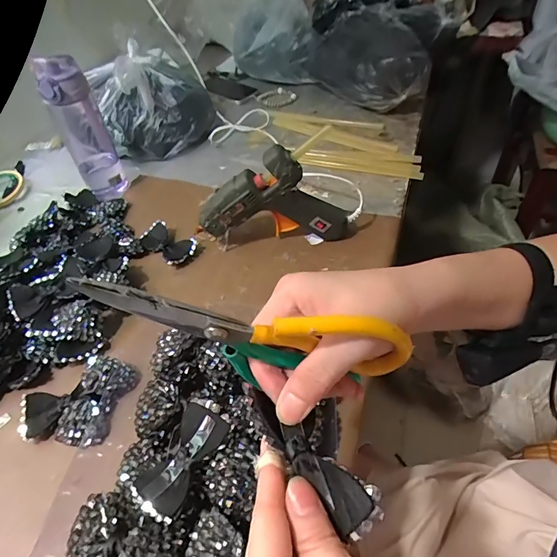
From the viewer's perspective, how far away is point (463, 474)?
512 millimetres

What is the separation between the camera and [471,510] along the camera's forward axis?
416mm

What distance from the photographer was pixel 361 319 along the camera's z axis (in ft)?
0.663

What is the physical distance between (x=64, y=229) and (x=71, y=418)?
1.021 ft

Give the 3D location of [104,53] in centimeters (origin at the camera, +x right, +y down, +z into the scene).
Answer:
(-45.8, -59.4, 104.9)

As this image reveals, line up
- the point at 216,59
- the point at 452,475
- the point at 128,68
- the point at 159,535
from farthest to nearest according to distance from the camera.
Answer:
1. the point at 216,59
2. the point at 128,68
3. the point at 452,475
4. the point at 159,535

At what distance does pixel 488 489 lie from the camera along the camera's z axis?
0.413 meters

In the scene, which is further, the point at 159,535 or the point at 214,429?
the point at 214,429

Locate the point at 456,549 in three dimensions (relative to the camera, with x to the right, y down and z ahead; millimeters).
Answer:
(186, 283, 416)

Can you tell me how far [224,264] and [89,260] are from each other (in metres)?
0.182

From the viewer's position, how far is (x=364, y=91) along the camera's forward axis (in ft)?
2.613

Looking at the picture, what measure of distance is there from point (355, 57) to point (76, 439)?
0.809 meters

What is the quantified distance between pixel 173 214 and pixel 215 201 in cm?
15.2

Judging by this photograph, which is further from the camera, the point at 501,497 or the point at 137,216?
the point at 137,216

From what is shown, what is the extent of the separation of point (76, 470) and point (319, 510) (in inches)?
11.27

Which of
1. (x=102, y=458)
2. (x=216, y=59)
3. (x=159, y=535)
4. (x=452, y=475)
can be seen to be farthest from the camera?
(x=216, y=59)

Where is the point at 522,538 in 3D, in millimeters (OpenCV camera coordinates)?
(229, 243, 373)

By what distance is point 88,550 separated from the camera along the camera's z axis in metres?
0.289

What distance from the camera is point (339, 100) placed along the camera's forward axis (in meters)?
0.856

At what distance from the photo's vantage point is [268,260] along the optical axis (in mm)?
556

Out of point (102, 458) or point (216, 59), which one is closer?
point (102, 458)

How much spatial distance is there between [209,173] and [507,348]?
0.577 m

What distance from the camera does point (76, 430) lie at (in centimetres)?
39.2
